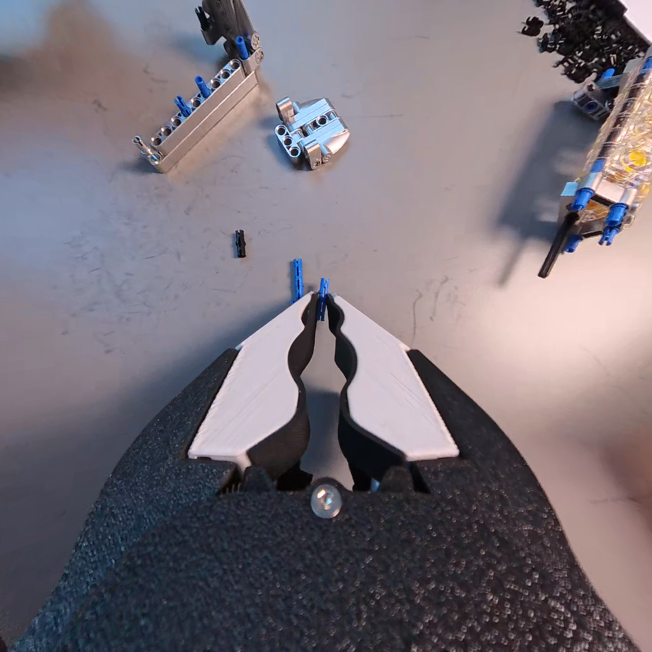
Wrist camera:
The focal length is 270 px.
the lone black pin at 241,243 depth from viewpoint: 16.2 centimeters.
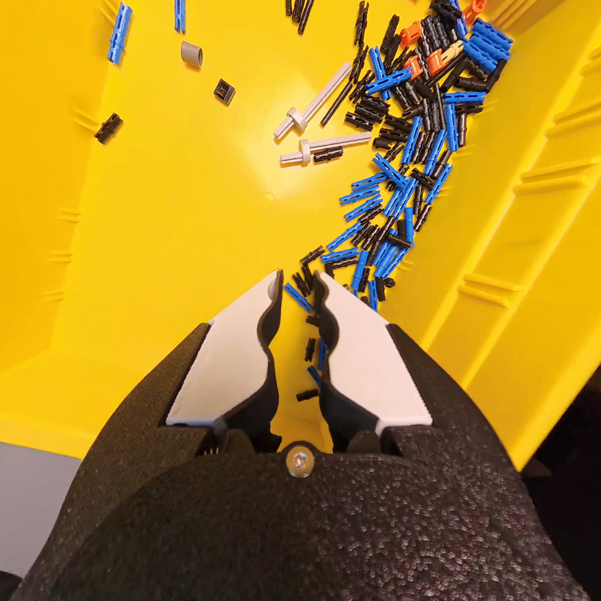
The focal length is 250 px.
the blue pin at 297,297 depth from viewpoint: 15.9 centimeters.
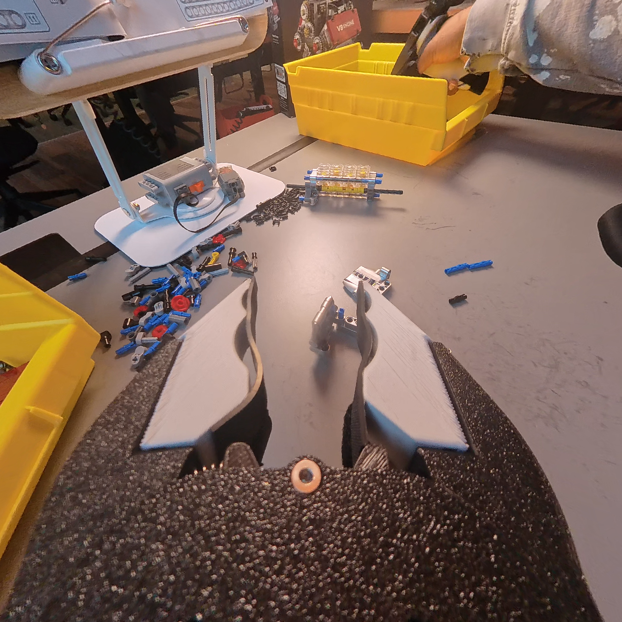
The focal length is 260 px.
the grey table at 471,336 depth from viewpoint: 21.3 centimeters.
